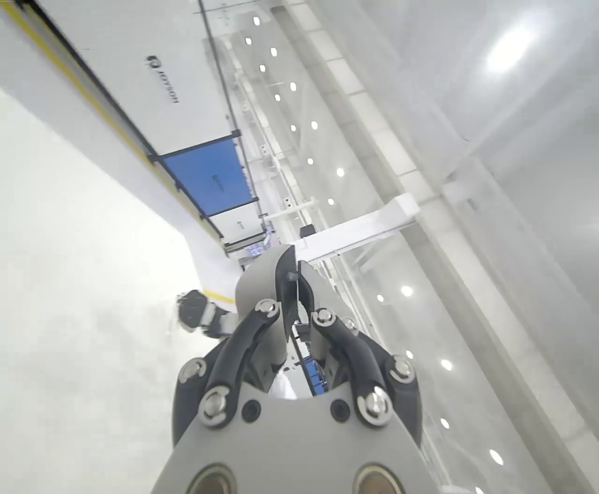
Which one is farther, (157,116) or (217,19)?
(217,19)

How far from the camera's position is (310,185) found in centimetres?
513.0

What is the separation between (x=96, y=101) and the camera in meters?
1.317

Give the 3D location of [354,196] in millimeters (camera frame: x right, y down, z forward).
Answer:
(1258, -1181, 4346)

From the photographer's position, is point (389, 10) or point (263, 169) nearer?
point (389, 10)

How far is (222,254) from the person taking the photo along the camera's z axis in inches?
123.34

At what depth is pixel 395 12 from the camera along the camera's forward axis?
9.505 ft

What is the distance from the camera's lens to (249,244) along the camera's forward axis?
11.796 ft

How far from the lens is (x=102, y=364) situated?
0.275 meters

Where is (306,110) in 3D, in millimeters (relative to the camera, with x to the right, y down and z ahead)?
(278, -3115, 4543)

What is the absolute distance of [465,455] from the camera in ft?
11.780

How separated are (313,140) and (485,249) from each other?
386.4 cm

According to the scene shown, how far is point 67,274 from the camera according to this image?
0.272 metres

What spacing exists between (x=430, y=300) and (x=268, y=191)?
386.4 cm

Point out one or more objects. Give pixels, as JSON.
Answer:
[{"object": "zip tie", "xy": [292, 278]}]

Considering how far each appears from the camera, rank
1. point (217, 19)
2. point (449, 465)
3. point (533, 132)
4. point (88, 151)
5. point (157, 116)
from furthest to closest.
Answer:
point (449, 465), point (217, 19), point (533, 132), point (157, 116), point (88, 151)

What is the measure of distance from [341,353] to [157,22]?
192.3cm

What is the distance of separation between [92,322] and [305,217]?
485.6cm
